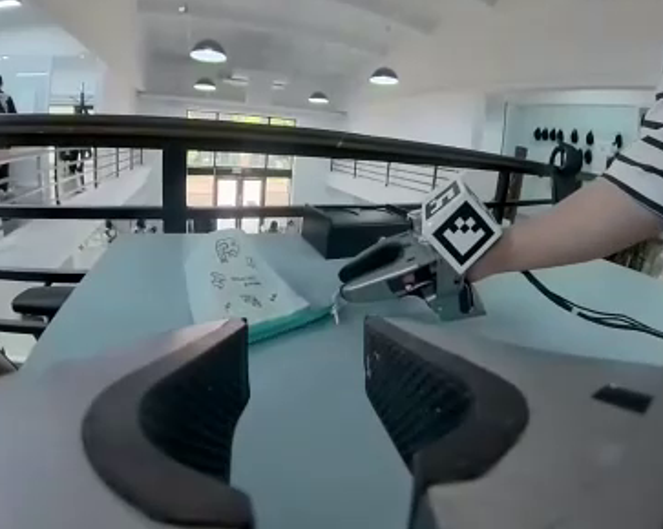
Which one is closer up, the spot at (435, 230) or the spot at (278, 440)?
The spot at (278, 440), it seems.
The spot at (238, 272) is how far from the camera in inches?
The spot at (238, 272) sits about 14.1 inches away.
What's the depth to the spot at (479, 327) in inches?
It's about 15.1 inches away.
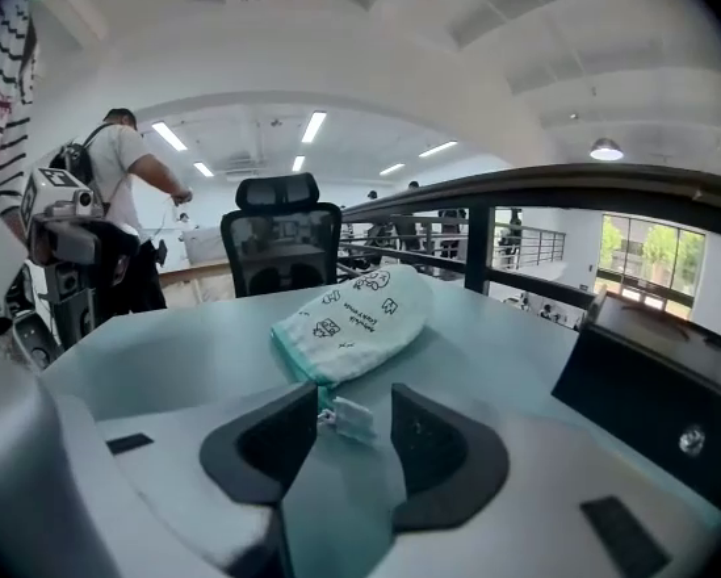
Which one is closer up, the spot at (201, 348) or the spot at (247, 392)?
The spot at (247, 392), it seems.
The spot at (515, 367) is how far from the camera in inches?
The spot at (515, 367) sits about 6.7 inches away.
What's the depth to the spot at (201, 141) in inches?
It's about 115.8 inches away.
